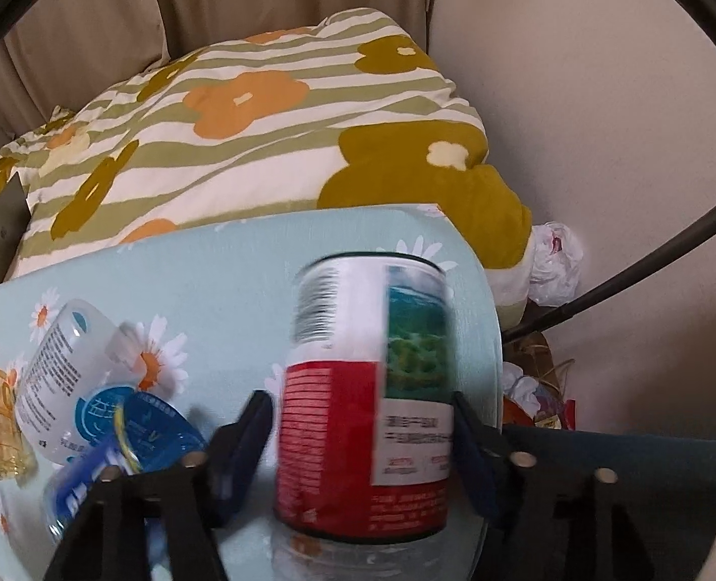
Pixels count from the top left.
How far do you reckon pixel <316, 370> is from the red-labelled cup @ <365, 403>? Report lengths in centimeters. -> Roughly 1.8 centimeters in a straight line.
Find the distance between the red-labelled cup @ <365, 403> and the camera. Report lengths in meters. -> Roughly 0.080 meters from the viewpoint.
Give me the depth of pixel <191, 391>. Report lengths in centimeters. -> Looks like 13.9 centimeters.
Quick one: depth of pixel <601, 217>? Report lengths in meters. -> About 0.382 meters from the camera.
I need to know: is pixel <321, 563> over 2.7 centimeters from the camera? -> Yes
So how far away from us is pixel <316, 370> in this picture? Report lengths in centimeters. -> It's about 8.8 centimeters away.
